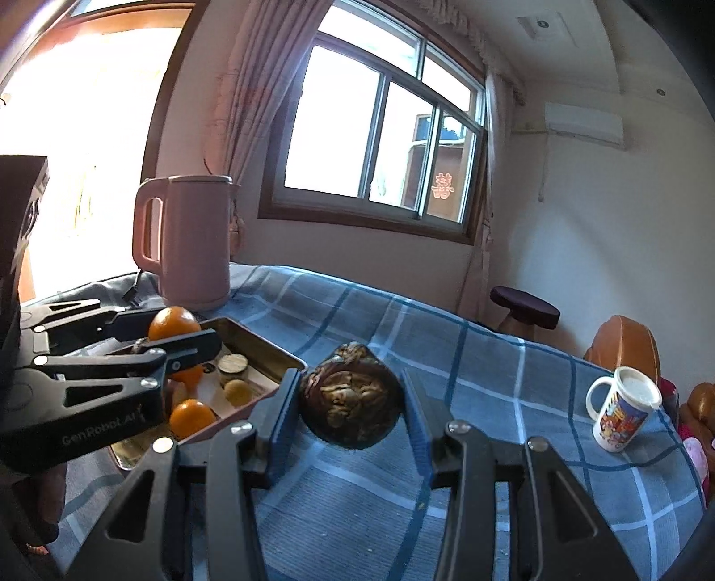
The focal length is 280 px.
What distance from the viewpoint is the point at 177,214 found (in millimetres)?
356

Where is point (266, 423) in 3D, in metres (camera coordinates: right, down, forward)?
(-0.026, 0.037, 0.078)

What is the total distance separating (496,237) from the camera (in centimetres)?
230.8

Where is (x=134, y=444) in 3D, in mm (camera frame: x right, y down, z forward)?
(-183, 118, 157)

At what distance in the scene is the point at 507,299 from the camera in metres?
1.768

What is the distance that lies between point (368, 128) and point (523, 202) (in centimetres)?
163.6

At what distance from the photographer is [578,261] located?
5.495 ft

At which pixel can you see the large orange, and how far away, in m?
[172,323], 0.134 m

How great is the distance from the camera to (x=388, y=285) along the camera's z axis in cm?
179.1

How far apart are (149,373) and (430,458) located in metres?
0.113

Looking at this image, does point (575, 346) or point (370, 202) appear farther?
point (575, 346)

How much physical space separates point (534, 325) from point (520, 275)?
617 millimetres

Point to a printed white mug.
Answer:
(626,409)

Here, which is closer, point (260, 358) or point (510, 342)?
point (260, 358)

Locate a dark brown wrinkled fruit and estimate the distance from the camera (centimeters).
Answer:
[351,398], 9.7 centimeters

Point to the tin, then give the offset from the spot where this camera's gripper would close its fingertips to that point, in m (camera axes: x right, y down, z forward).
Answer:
(264, 347), offset (-0.095, 0.009, 0.162)

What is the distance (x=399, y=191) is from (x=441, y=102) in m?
0.797

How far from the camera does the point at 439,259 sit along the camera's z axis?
202.6 cm

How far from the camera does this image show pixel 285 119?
997 mm

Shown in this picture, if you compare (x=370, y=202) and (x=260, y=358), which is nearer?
(x=260, y=358)

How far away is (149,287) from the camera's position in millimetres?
429
